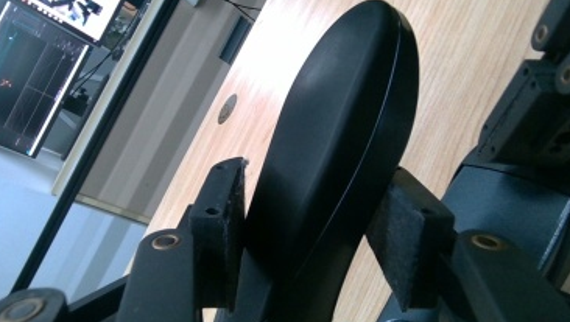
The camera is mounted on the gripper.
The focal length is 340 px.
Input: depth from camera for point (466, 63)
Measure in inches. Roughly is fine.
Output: 8 in
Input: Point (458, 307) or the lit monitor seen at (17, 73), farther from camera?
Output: the lit monitor seen at (17, 73)
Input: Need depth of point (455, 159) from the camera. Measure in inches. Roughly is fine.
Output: 7 in
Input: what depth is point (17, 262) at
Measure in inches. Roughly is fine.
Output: 48 in
